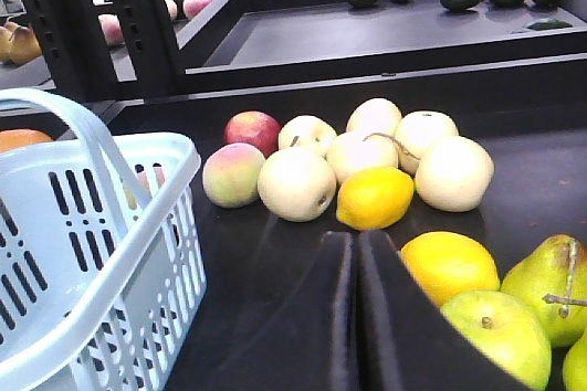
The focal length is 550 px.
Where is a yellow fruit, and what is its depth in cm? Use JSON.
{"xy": [374, 197], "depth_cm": 55.9}
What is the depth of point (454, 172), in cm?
56.4
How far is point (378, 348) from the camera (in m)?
0.078
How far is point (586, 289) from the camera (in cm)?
39.3
